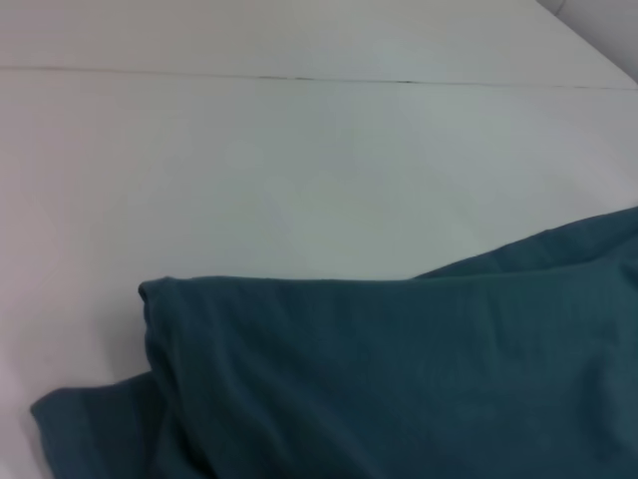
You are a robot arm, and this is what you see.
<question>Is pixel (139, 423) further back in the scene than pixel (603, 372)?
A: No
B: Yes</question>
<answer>A</answer>
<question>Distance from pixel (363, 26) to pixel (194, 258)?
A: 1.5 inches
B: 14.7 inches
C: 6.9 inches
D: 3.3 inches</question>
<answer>B</answer>
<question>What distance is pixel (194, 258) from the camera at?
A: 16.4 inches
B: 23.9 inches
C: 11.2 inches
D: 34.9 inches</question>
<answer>C</answer>
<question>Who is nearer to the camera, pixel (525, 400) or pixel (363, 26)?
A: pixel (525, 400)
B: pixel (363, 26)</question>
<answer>A</answer>
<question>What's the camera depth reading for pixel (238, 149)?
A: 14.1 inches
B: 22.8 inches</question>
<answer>A</answer>
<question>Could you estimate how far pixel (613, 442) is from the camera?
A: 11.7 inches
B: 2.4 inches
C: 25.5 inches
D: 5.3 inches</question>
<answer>A</answer>
